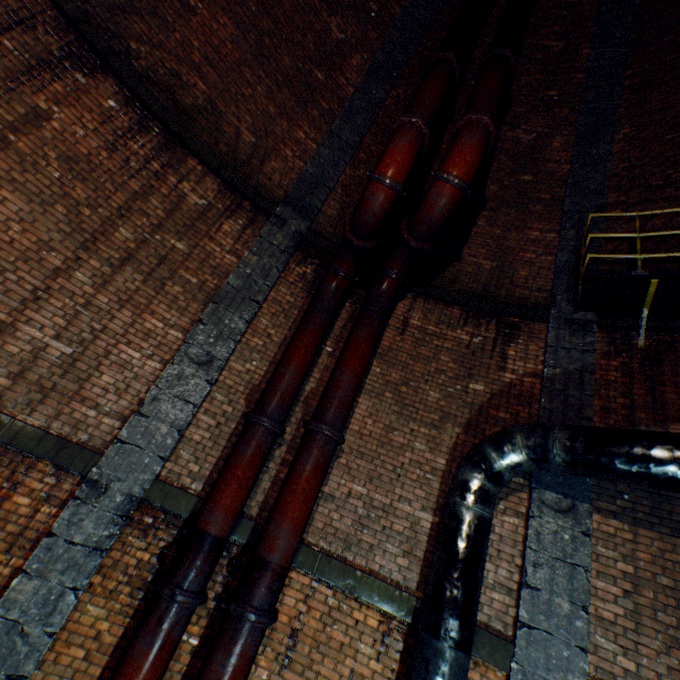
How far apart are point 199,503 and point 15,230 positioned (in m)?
4.21

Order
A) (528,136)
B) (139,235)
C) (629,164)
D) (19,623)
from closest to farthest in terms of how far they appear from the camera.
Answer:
(19,623) < (139,235) < (629,164) < (528,136)

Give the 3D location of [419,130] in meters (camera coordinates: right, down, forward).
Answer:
(1.09, -2.90, 4.70)

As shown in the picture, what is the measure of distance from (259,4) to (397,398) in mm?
7873

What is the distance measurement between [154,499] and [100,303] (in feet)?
9.12

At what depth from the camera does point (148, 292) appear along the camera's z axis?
514 cm

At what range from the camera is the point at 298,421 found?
17.6ft

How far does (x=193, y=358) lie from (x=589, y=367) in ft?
19.8

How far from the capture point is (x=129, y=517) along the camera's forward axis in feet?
14.1

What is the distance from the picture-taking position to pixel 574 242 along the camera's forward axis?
651 cm

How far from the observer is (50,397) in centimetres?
427

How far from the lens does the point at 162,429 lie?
4.59 m

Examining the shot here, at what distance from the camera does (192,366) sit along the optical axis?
4.99 meters

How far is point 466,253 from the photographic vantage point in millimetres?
7180

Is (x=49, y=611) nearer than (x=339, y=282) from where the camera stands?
Yes

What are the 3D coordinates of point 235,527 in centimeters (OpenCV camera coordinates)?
(-139, 250, 453)

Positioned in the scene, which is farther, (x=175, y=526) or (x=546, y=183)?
(x=546, y=183)

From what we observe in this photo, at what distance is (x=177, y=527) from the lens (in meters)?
4.45

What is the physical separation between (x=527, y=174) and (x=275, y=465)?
778 centimetres

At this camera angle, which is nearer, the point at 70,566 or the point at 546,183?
the point at 70,566

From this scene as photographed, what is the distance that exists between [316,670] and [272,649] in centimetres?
57

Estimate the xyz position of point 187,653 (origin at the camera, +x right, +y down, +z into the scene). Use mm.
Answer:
(-1796, 3697, 4004)

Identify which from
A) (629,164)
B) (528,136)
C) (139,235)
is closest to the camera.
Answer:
(139,235)
